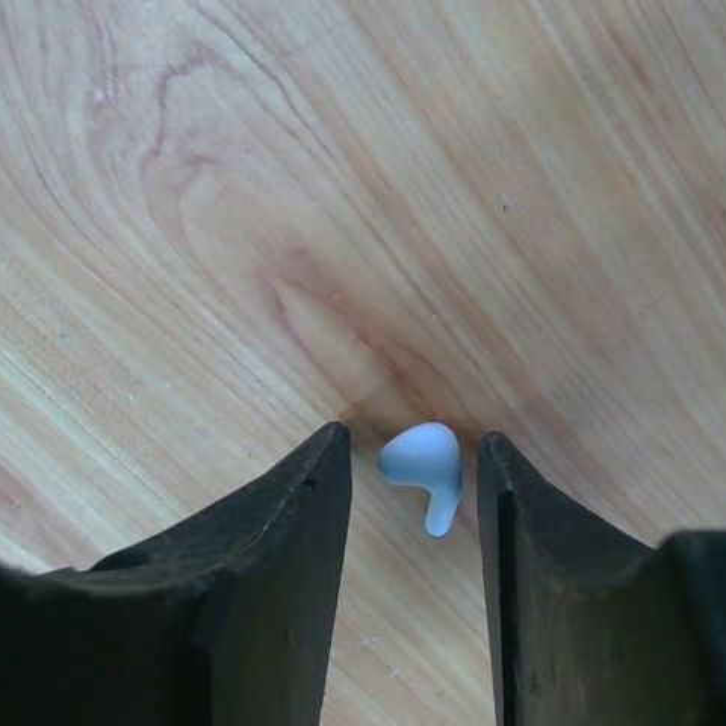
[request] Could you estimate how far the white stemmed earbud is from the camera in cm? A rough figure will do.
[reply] 15 cm.
